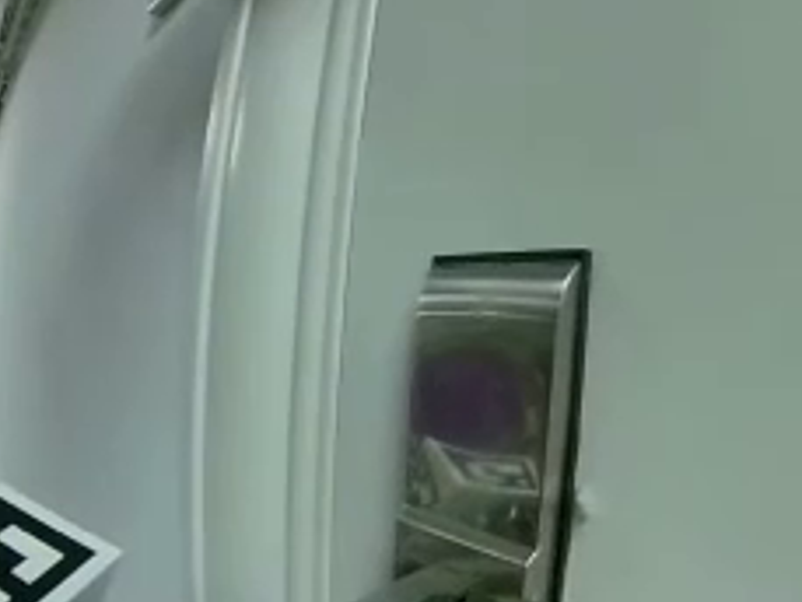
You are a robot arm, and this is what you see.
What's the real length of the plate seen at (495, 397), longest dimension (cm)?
Best guess, 11.6 centimeters.
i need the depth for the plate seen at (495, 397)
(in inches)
Depth: 7.3 inches.
